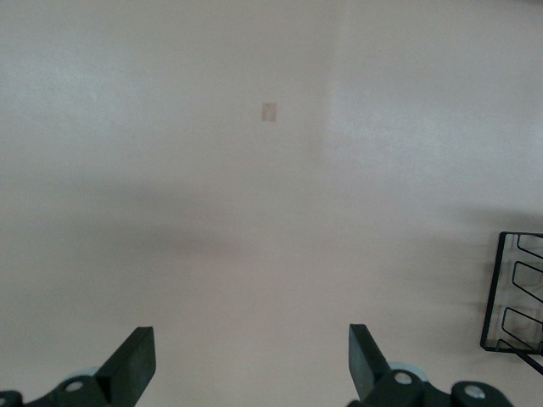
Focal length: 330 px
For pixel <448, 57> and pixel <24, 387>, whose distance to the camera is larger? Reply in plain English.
As for pixel <448, 57> and pixel <24, 387>, the farther away is pixel <24, 387>.
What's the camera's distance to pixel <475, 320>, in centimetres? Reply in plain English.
Along the camera's viewing axis, pixel <475, 320> is 60.9 cm out.
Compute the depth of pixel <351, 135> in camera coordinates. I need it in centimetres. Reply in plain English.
From the viewpoint of this photo, pixel <351, 135> is 55.8 cm away.
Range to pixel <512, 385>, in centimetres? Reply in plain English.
The photo places pixel <512, 385> at a depth of 62.8 cm.
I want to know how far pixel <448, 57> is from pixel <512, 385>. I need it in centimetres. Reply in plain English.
Going straight from pixel <448, 57> to pixel <512, 385> covers 62.1 cm.
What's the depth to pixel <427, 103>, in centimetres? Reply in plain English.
From where the picture was taken, pixel <427, 103> is about 54.9 cm away.
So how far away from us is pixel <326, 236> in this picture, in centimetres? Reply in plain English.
The camera's distance to pixel <326, 236> comes out to 58.6 cm.
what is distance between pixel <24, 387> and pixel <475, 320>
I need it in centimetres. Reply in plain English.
Measured in 3D, the distance from pixel <24, 387> to pixel <475, 320> is 87.1 cm.
